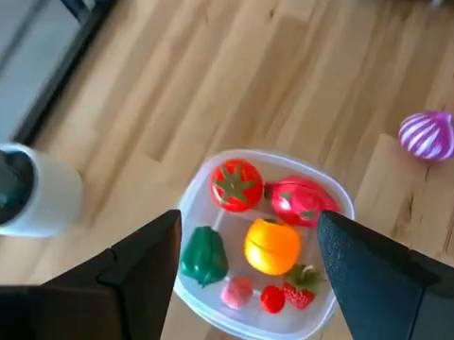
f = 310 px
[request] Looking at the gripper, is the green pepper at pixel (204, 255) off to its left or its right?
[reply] left
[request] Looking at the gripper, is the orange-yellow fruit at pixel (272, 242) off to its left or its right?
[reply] right
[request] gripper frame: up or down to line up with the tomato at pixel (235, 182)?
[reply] down
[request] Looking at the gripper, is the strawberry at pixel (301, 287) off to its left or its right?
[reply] right
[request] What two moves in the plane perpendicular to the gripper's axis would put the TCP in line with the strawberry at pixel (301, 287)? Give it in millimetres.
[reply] right: 55 millimetres and down: 137 millimetres
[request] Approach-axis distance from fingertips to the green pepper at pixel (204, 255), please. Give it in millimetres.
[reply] ~148 millimetres
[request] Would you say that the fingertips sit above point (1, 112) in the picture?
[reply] no
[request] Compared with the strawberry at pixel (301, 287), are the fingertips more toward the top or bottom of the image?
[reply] top
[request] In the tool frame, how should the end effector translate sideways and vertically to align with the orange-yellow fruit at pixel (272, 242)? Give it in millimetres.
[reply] right: 29 millimetres and down: 95 millimetres
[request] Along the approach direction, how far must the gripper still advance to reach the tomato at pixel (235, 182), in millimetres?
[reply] ~173 millimetres
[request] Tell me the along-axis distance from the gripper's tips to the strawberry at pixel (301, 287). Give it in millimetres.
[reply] ~128 millimetres
